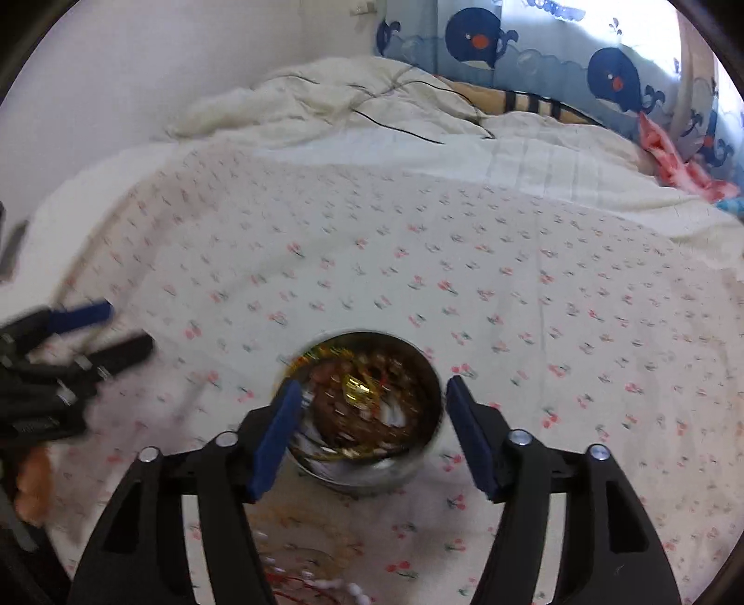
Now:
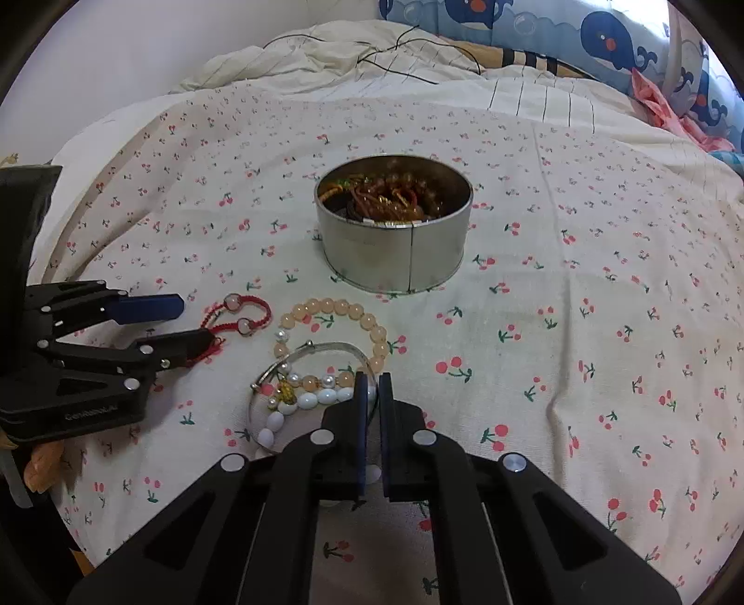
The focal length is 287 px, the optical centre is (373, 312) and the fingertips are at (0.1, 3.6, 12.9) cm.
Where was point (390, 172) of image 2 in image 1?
[360, 351]
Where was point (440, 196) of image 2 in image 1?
[415, 381]
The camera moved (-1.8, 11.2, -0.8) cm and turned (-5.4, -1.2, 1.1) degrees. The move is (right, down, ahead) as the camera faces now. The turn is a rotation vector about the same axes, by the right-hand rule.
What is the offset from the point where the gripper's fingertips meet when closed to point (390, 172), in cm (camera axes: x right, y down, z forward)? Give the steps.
Match in image 1: (360, 351)
Lens distortion: too large to triangulate
Estimated depth ≈ 19.7 cm
Right of the camera ≈ 1.3 cm
Down from the camera ≈ -10.5 cm
From the fingertips = (right, down, depth) - fingertips = (1.3, -10.5, 19.7) - (0.1, 3.6, 12.9) = (1.2, -14.1, 6.8) cm
Between the fingers? no
